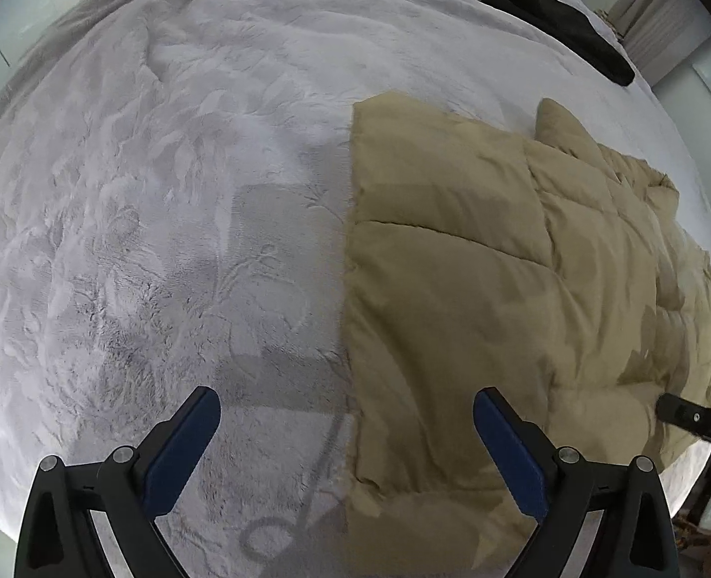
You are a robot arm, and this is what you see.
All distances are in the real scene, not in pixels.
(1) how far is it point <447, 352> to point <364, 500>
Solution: 8.1 cm
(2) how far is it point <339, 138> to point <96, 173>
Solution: 19.4 cm
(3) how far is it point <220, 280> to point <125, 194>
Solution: 10.6 cm
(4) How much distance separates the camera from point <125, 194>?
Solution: 16.6 cm
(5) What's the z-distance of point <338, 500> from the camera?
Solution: 13.4 cm
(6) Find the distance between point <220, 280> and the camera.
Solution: 16.4 cm
